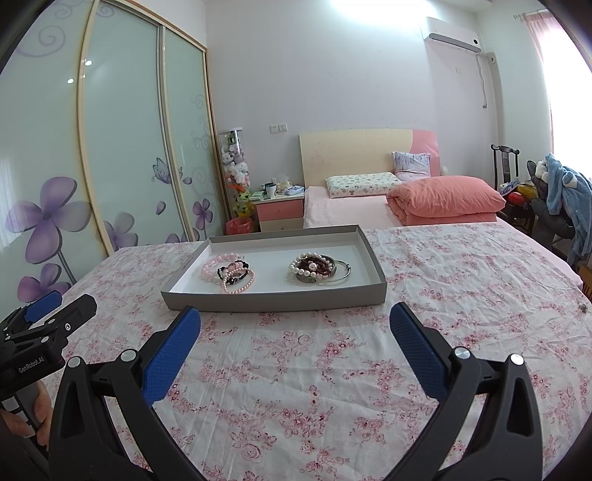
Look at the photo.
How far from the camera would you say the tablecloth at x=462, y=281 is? Roughly 0.28 m from the viewpoint.
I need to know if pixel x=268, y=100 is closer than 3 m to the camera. yes
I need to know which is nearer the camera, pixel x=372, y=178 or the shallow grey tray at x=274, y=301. The closer one is the shallow grey tray at x=274, y=301.
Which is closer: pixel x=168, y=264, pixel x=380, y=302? Pixel x=380, y=302 is nearer the lens.
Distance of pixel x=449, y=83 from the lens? I'd estimate 1.69 m.
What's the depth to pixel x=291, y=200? Approximately 2.04 m.
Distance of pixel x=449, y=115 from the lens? About 1.85 m from the camera.
